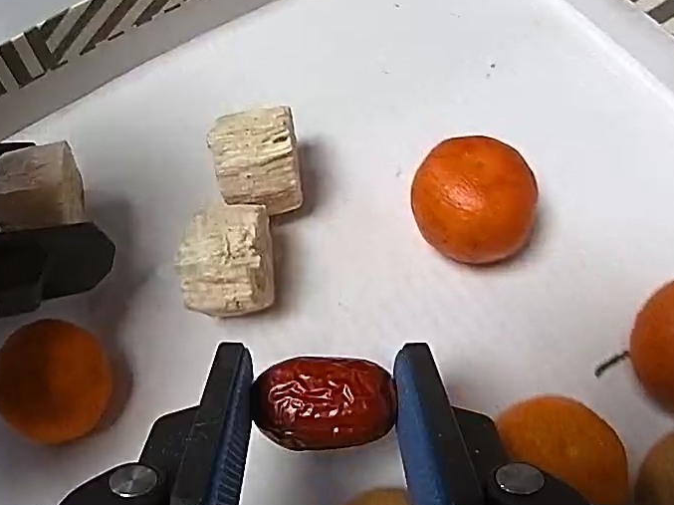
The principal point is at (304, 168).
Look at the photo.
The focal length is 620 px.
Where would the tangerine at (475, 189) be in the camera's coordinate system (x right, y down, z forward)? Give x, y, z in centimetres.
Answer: (3.8, -0.4, 14.0)
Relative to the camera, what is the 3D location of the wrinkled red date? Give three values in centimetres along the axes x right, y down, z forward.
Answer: (0.0, 3.6, 11.1)
